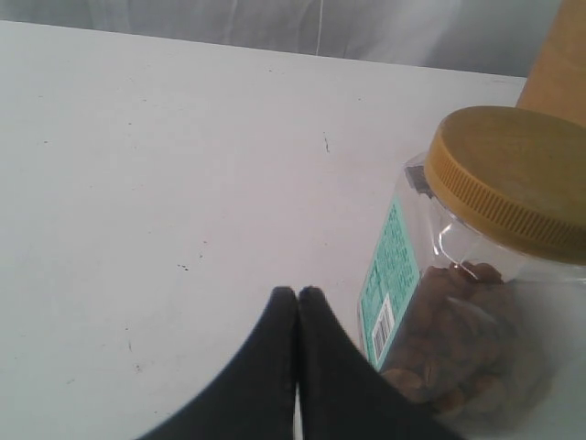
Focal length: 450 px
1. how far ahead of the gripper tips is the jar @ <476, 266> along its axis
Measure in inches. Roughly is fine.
2 inches.
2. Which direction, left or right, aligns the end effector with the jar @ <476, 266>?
Right.
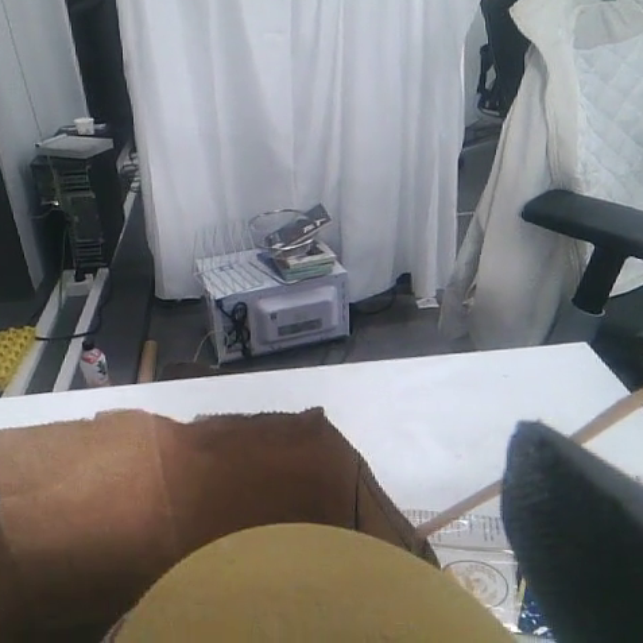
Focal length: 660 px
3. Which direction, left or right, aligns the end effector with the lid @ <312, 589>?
Right.
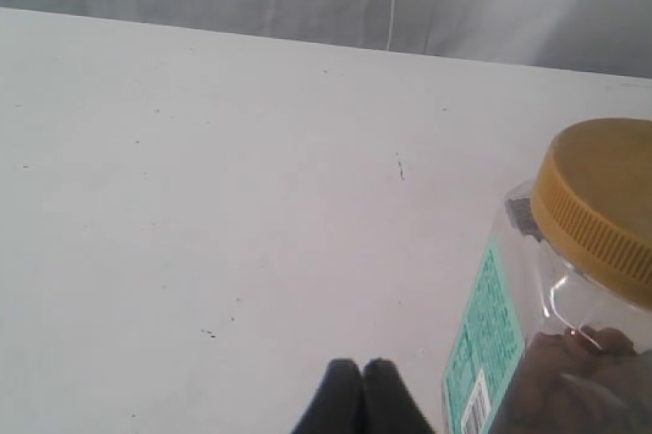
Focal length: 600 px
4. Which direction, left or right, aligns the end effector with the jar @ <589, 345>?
Right.
